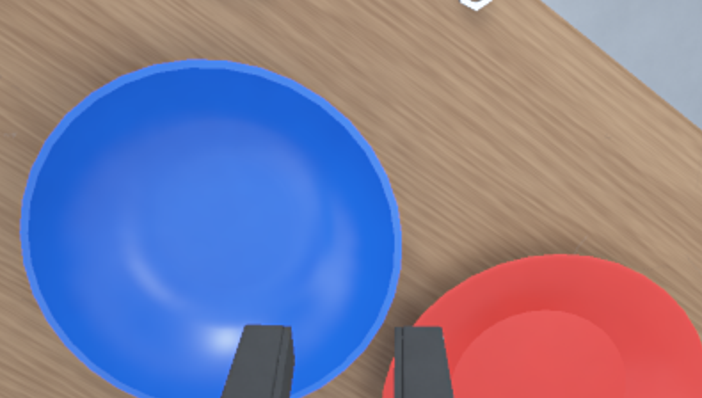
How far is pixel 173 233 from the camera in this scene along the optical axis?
34.8cm

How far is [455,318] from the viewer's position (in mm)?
350

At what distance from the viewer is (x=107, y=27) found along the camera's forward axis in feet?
1.075

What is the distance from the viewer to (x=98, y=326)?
0.336 meters

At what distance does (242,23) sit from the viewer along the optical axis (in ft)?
1.075
